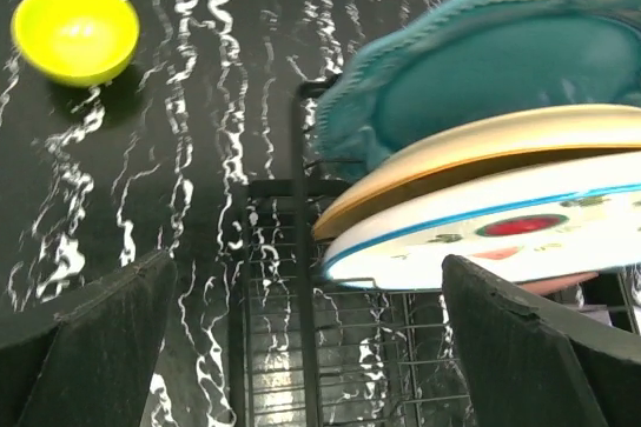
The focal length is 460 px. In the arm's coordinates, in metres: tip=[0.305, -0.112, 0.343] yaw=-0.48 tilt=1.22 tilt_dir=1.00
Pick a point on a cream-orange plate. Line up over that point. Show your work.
Cream-orange plate: pixel (541, 137)
Spot straight below the gripper: (227, 329)
Offset right in the image ≈ 0.065 m
Offset up in the image ≈ 0.036 m
Image right, in the arm's axes = (cos(yaw), sin(yaw)) = (cos(-0.48), sin(-0.48)) = (0.887, -0.462)
Image up, in the arm's axes = (-sin(yaw), cos(yaw)) = (0.462, 0.887)
Move = offset right · image right + offset up · image up = 0.065 · (0.887, -0.462) + 0.036 · (0.462, 0.887) = (0.074, 0.002) m
New position = tip + move = (0.305, -0.112) + (0.074, 0.002) = (0.379, -0.110) m
Distance to move = √(0.074² + 0.002²) = 0.074 m
Lined up before the move (within 0.02 m)? 0.074 ≥ 0.02, so no
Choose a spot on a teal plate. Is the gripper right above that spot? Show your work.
Teal plate: pixel (590, 34)
Spot straight below the gripper: (227, 329)
Offset right in the image ≈ 0.118 m
Offset up in the image ≈ 0.103 m
Image right, in the arm's axes = (cos(yaw), sin(yaw)) = (cos(-0.48), sin(-0.48)) = (0.887, -0.462)
Image up, in the arm's axes = (-sin(yaw), cos(yaw)) = (0.462, 0.887)
Move = offset right · image right + offset up · image up = 0.118 · (0.887, -0.462) + 0.103 · (0.462, 0.887) = (0.152, 0.037) m
New position = tip + move = (0.305, -0.112) + (0.152, 0.037) = (0.457, -0.075) m
Distance to move = √(0.152² + 0.037²) = 0.156 m
Lined up (within 0.02 m)? 0.156 ≥ 0.02, so no
